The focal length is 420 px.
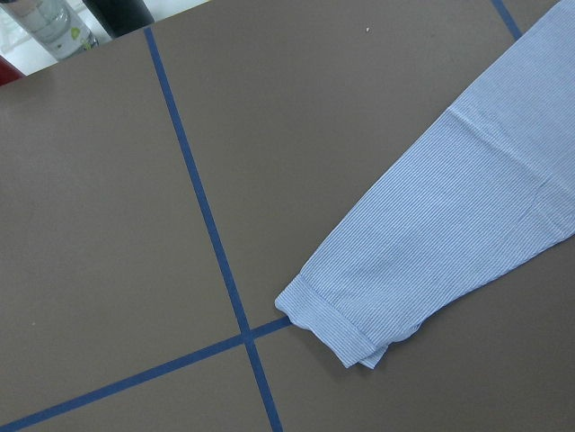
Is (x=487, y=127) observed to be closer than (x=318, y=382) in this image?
No

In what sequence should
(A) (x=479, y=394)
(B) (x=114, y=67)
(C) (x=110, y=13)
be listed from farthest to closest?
(C) (x=110, y=13)
(B) (x=114, y=67)
(A) (x=479, y=394)

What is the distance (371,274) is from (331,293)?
0.153 ft

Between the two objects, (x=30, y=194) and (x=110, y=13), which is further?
(x=110, y=13)

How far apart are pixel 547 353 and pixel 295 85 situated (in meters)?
0.38

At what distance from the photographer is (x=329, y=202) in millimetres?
454

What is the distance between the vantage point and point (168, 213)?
18.51 inches

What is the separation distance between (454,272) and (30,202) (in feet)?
1.58

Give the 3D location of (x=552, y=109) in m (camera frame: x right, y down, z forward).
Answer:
(0.286, -0.118, 0.450)

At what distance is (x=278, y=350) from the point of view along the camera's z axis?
1.391 ft

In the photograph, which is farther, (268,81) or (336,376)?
(268,81)

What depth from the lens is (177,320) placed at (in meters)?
0.44

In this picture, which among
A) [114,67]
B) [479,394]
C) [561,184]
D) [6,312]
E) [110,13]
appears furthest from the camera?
[110,13]

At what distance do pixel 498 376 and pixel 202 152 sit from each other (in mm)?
385

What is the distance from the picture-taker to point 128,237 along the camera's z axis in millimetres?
469

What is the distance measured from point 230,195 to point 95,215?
0.16m

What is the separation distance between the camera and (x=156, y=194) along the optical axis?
18.78 inches

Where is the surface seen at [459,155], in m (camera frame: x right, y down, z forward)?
(0.184, -0.068, 0.449)

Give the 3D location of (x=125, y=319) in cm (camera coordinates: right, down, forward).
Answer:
(-17.4, 10.8, 44.7)

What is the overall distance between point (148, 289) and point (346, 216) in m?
0.23

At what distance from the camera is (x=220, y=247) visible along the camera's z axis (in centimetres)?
45.5

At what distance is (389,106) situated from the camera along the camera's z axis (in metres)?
0.47

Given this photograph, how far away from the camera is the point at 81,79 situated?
524mm
